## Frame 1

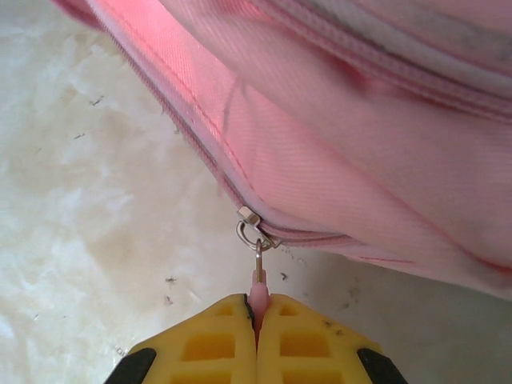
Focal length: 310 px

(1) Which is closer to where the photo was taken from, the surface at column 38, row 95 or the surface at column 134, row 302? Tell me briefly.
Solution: It's the surface at column 134, row 302.
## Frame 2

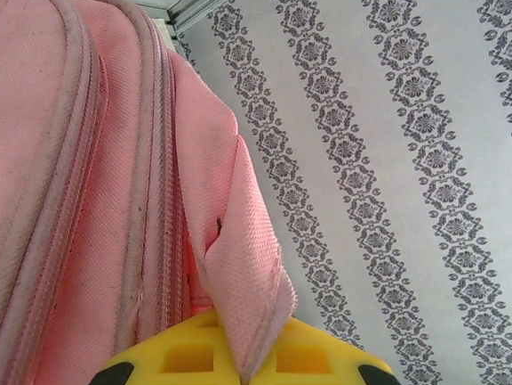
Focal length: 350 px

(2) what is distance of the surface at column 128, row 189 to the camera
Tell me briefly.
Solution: I'd estimate 3.7 inches.
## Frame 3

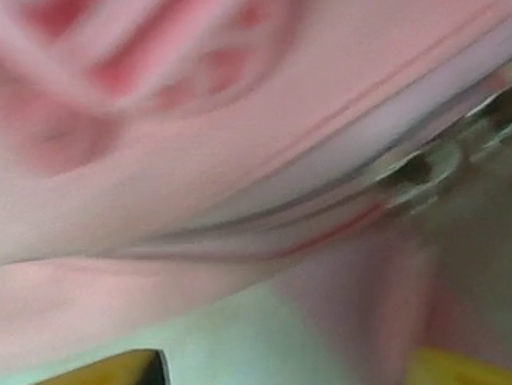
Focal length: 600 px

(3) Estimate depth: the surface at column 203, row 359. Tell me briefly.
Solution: That's 5.3 inches.
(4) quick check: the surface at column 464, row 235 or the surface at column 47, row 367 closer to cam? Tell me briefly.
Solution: The surface at column 464, row 235 is nearer.
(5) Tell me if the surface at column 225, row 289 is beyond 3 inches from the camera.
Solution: yes
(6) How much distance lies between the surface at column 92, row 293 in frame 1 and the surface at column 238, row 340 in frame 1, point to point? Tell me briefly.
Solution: roughly 4.3 inches
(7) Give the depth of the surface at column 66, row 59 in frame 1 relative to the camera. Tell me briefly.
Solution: 7.5 inches, roughly.
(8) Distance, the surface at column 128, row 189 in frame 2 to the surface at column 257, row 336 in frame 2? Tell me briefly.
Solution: It's about 2.1 inches.
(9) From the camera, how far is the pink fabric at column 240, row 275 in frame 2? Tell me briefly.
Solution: 2.8 inches.
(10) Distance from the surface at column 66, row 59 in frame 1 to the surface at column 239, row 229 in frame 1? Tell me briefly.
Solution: 6.2 inches or so.
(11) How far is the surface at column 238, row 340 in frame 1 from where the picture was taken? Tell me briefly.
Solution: Approximately 2.7 inches.
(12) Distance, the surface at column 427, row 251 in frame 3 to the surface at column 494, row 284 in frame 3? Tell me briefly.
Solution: I get 0.5 inches.
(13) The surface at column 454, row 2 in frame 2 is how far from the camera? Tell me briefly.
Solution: I'd say 19.7 inches.
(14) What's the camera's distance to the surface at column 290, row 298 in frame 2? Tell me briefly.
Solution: It's roughly 2.7 inches from the lens.
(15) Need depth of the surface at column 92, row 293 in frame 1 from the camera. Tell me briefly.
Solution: 5.8 inches from the camera.
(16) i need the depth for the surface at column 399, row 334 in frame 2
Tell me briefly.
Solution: Somewhere near 27.5 inches.
